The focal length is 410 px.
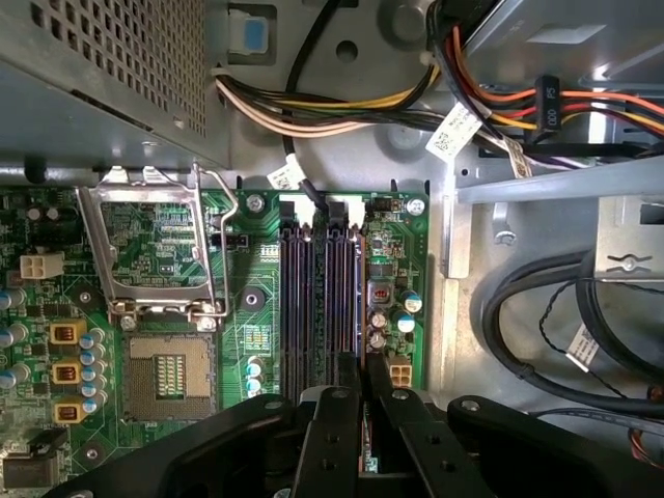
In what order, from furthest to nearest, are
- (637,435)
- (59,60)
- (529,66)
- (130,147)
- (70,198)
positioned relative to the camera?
(637,435)
(70,198)
(529,66)
(130,147)
(59,60)

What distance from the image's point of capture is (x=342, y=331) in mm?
177

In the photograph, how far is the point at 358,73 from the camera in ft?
0.615

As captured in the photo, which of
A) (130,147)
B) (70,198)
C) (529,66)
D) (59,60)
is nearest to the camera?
(59,60)

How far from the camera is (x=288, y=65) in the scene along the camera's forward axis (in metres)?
0.185

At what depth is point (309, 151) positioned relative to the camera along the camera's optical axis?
18.9 cm

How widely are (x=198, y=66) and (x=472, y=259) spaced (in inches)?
5.81

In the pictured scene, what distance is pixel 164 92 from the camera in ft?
0.358

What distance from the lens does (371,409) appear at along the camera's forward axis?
13.0 cm

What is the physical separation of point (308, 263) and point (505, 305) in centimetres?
10.5

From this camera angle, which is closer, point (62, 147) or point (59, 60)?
point (59, 60)

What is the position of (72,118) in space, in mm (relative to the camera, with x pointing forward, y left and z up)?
(83, 53, 28)

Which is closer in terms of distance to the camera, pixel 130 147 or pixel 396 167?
pixel 130 147

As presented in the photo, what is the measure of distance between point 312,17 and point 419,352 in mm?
162

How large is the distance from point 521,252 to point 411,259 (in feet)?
0.195

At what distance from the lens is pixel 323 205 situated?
0.177m

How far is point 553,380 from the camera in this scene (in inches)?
8.27

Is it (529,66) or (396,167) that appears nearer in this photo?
(529,66)

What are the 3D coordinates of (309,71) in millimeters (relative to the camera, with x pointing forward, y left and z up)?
(186, 11, 83)

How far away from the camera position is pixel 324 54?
18.6 centimetres

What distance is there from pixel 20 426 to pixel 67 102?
18.7 cm

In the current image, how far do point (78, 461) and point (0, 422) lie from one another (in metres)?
0.039

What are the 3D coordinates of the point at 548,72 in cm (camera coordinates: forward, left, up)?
(15.6, -8.3, 7.0)
